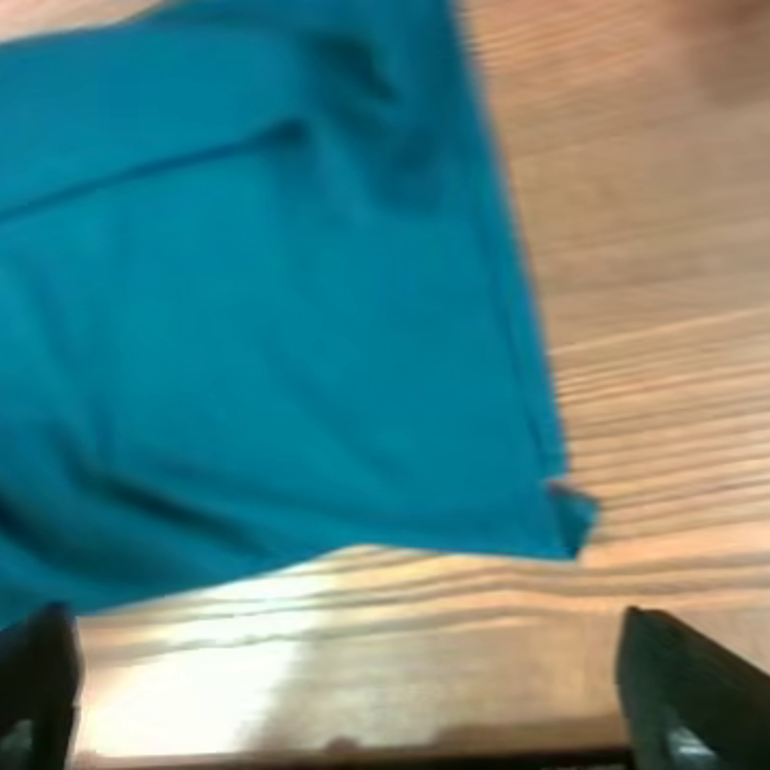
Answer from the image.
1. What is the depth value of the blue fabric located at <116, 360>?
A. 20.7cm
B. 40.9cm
B
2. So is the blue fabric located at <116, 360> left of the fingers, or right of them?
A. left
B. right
A
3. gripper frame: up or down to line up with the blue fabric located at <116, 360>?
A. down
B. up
A
